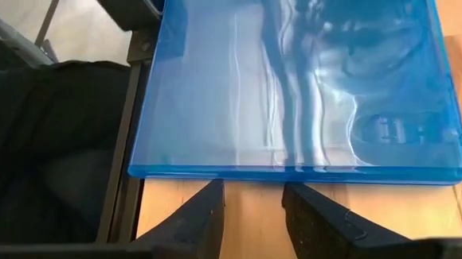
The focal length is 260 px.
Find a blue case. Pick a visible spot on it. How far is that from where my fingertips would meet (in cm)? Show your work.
Where the fingertips would meet: pixel (254, 188), depth ≈ 10.9 cm
Blue case: pixel (301, 94), depth ≈ 11.5 cm
Ahead = object depth − fingertip depth = 11.5 − 10.9 = 0.6 cm
Right of the fingertips ≈ 2.2 cm
Down from the fingertips ≈ -4.1 cm
Total distance = √(ahead² + right² + down²) = √(0.6² + 2.2² + (-4.1)²) = 4.7 cm
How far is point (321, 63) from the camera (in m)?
0.12
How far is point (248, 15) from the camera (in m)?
0.14
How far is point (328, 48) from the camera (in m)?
0.12
